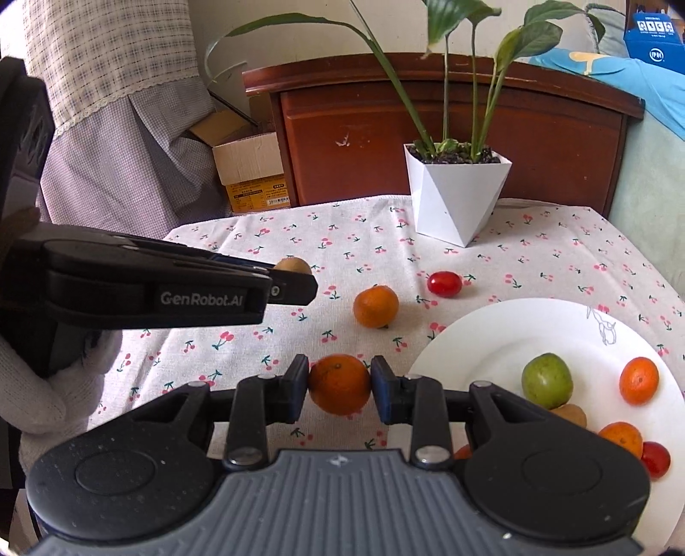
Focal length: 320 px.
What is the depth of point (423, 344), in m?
0.204
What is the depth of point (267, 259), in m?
0.301
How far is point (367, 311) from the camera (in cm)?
20.6
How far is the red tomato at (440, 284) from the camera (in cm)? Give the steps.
Actual size ~ 2.7 cm
Edge pixels: (427, 284), (462, 284)
Size in pixels = 462 - 427 = 35 px
Depth = focal length * actual size / size in pixels = 320 * 2.7 / 35 = 24.7 cm
